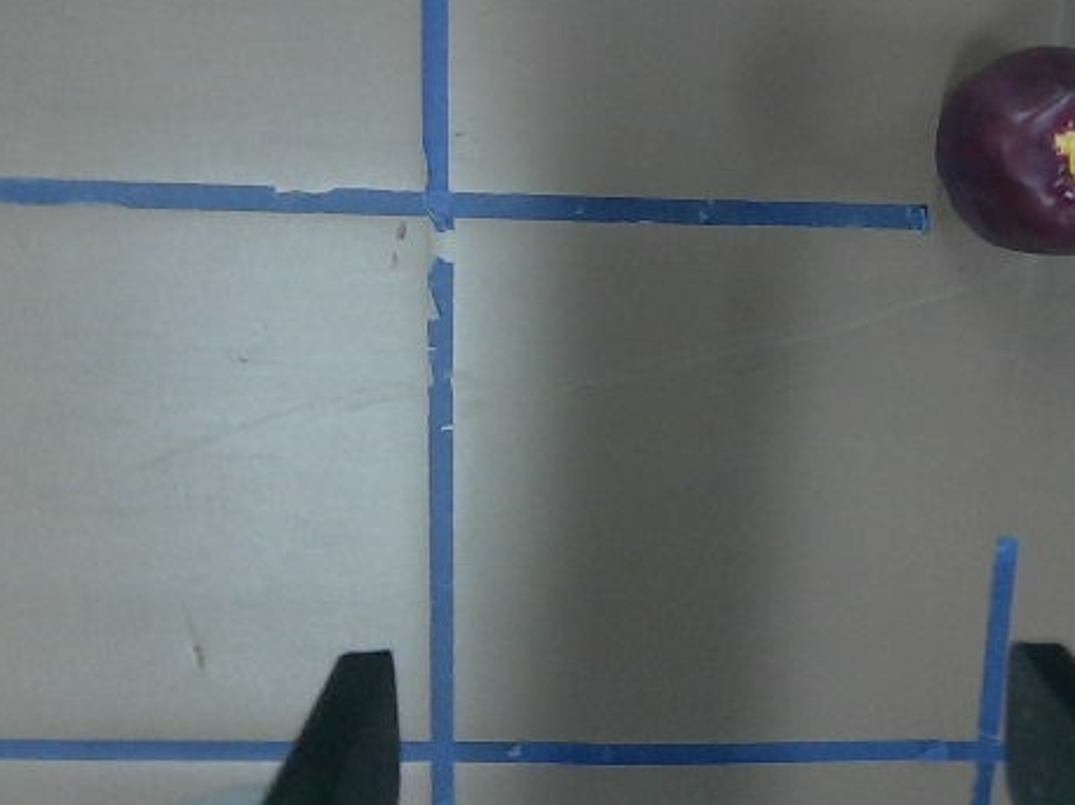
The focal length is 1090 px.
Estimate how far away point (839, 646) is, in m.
0.470
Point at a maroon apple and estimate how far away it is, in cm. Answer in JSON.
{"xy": [1052, 141], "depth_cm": 35.5}
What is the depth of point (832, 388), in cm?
44.6
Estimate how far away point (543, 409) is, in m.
0.442
